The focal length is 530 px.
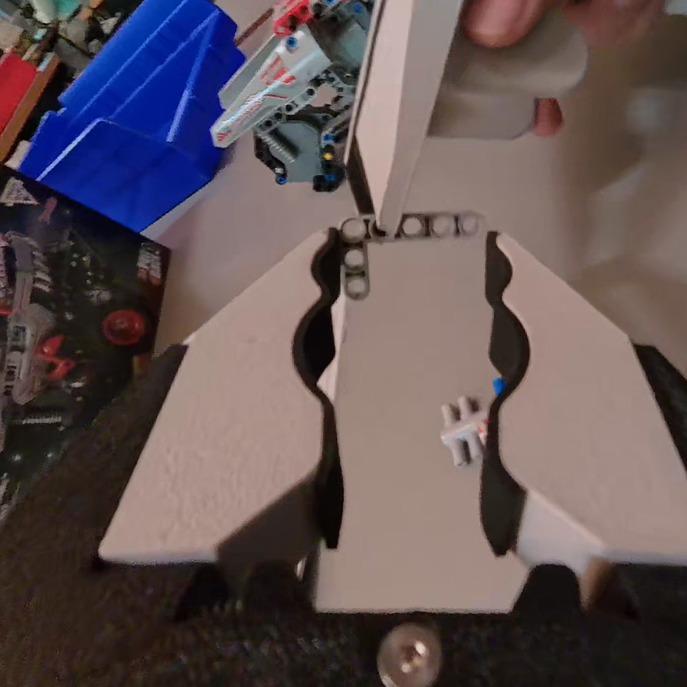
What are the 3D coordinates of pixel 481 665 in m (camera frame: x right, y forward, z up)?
(0.013, 0.051, -0.029)

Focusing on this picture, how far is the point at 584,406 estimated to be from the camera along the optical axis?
7.9 cm

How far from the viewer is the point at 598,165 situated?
0.667 ft

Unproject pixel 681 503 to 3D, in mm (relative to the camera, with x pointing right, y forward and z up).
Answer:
(44, 65, -20)

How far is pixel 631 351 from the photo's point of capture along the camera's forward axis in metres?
0.087

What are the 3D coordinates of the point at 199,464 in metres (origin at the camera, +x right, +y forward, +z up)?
(-0.019, 0.078, -0.016)

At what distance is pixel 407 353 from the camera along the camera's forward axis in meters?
0.245

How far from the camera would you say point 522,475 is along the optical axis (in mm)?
71

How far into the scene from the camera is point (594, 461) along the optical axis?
7.1cm

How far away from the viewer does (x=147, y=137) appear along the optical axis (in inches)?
17.94

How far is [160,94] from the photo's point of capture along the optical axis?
64.8 centimetres

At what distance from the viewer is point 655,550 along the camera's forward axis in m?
0.061
